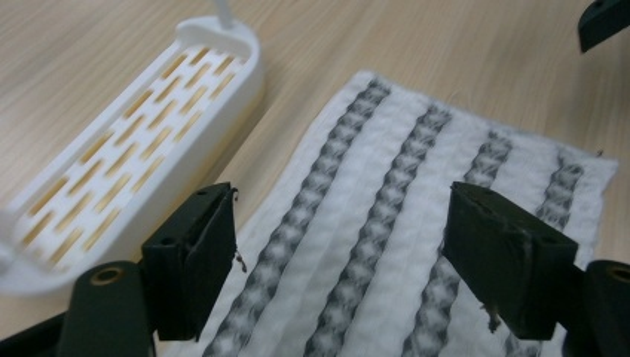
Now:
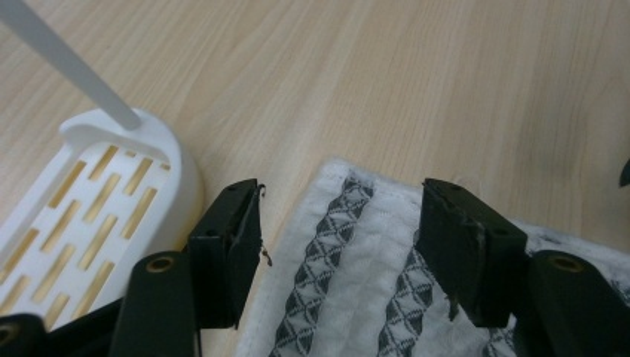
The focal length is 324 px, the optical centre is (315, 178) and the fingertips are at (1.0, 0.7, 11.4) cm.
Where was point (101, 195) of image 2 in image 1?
[196, 75]
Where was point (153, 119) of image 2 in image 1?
[243, 26]
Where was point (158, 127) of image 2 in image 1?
[246, 30]
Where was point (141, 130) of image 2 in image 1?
[234, 30]
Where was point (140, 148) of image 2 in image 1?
[228, 46]
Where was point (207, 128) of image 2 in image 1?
[272, 48]
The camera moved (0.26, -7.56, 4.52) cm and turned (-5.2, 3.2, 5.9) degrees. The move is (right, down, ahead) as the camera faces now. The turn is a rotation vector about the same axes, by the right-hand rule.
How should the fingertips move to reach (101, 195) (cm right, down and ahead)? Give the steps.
Same point in image 1: (196, 75)
Lens distortion: small
Without the rotation = (196, 75) rotated by (5.2, -3.2, -5.9) degrees = (159, 53)
Shift in y = 53 - 195 = -142 px
Pixels from centre = 53 - 178 = -125 px
Depth = (focal length * move down - pixels from centre * move ahead) / shift = (324 * (-7.56) - (-125) * 4.52) / (-142) = (-2449.44 - (-565)) / (-142) = -1884.44 / (-142) = 13.3 cm
Right of the camera = (x - centre x) * depth / focal length = (101 - 315) * 13.3 / 324 = -8.8 cm
Down from the camera = (y - centre y) * depth / focal length = (195 - 178) * 13.3 / 324 = 0.7 cm
Offset = (right, down, depth) - fingertips = (-8.8, 0.7, 13.3) - (1.0, 0.7, 11.4) = (-9.8, 0.0, 1.9) cm
Between the fingers? no
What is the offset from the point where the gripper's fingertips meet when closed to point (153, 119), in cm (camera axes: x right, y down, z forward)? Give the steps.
Same point in image 1: (243, 26)
Lens distortion: small
Without the rotation = (243, 26) rotated by (5.2, -3.2, -5.9) degrees = (202, -4)
Shift in y = -4 - 119 = -123 px
Pixels from centre = -4 - 178 = -182 px
Depth = (focal length * move down - pixels from centre * move ahead) / shift = (324 * (-7.56) - (-182) * 4.52) / (-123) = (-2449.44 - (-822.64)) / (-123) = -1626.8 / (-123) = 13.2 cm
Right of the camera = (x - centre x) * depth / focal length = (153 - 315) * 13.2 / 324 = -6.6 cm
Down from the camera = (y - centre y) * depth / focal length = (119 - 178) * 13.2 / 324 = -2.4 cm
Offset = (right, down, depth) - fingertips = (-6.6, -2.4, 13.2) - (1.0, 0.7, 11.4) = (-7.6, -3.1, 1.8) cm
Between the fingers? no
